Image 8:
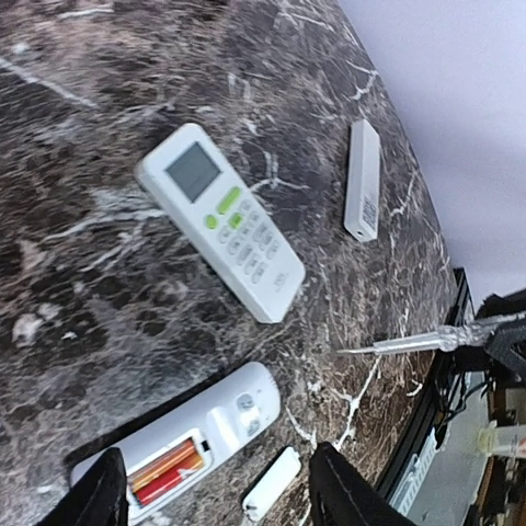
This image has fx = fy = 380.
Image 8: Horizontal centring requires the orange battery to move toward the right.
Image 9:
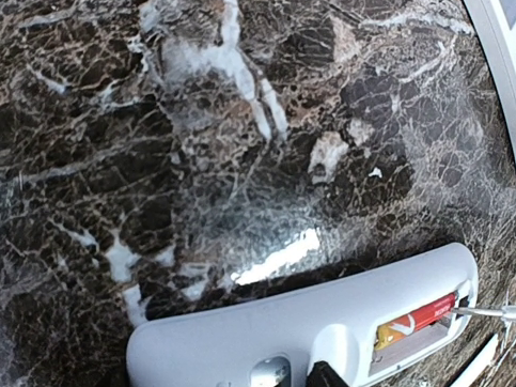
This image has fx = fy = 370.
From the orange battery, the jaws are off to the left as seen in the photo.
